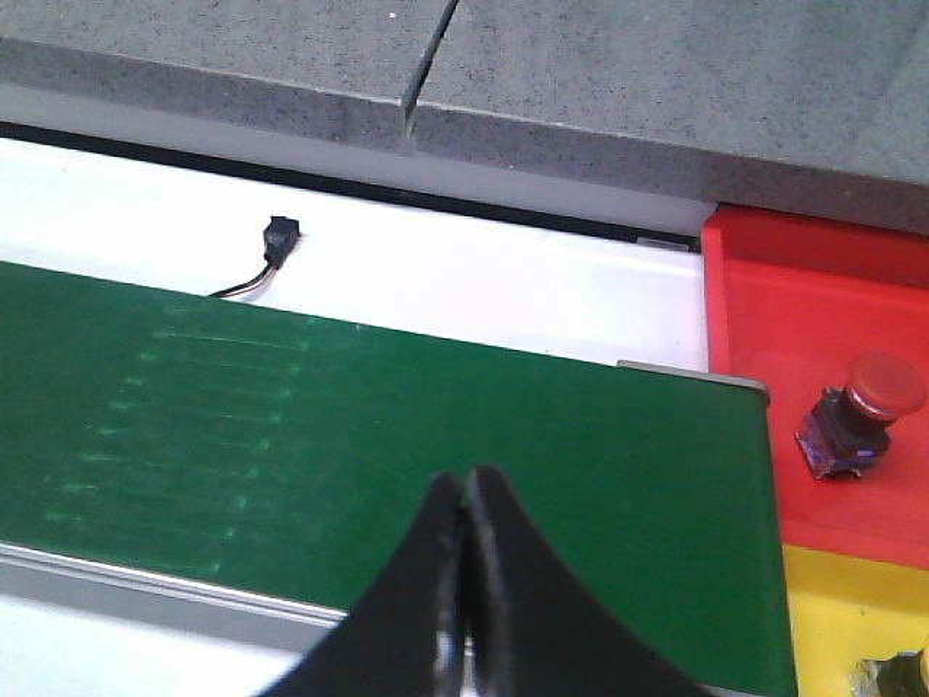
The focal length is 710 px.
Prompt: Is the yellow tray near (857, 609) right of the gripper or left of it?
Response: For alignment with the yellow tray near (857, 609), the direction of travel is right.

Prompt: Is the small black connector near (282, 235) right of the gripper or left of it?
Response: For alignment with the small black connector near (282, 235), the direction of travel is left.

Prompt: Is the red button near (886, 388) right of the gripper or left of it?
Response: For alignment with the red button near (886, 388), the direction of travel is right.

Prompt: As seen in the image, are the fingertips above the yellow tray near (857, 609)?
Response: Yes.

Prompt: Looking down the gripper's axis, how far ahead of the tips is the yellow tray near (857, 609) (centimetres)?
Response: In the gripper's forward direction, the gap from the tips to the yellow tray near (857, 609) measures 19.7cm.

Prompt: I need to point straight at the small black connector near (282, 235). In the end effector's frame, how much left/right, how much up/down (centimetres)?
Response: Aligning the claw with the small black connector near (282, 235) in the gripper frame takes 13.1cm to the left and 4.3cm down.

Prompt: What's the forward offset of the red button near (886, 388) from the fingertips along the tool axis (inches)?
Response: The red button near (886, 388) lies ahead of the gripper tips, along the gripper axis, by 9.2in.

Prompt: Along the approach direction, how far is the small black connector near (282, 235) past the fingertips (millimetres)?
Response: The along-axis distance from the fingertips to the small black connector near (282, 235) works out to 397mm.

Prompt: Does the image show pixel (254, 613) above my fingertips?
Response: No.

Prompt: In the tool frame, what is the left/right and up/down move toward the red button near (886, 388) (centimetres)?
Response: In the end effector's frame, pointing the fingers straight at the red button near (886, 388) calls for a shift of 21.0cm to the right and 8.4cm down.

